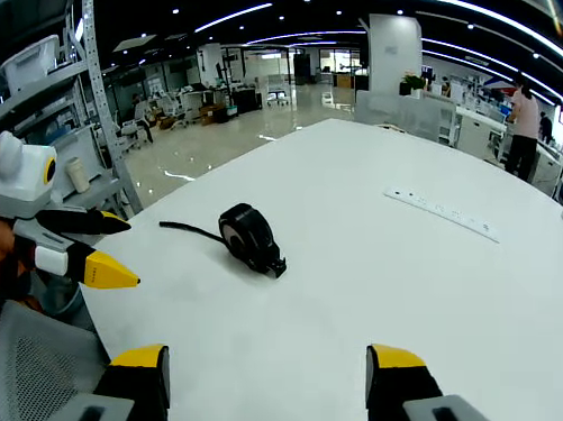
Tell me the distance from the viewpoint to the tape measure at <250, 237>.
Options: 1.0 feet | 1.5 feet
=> 1.0 feet
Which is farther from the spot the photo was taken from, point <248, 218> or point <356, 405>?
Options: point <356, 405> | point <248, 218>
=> point <248, 218>
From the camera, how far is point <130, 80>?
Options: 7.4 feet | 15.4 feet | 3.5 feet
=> 15.4 feet
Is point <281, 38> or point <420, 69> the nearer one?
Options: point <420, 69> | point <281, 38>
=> point <420, 69>
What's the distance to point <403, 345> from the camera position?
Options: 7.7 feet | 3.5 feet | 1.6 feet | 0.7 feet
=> 0.7 feet
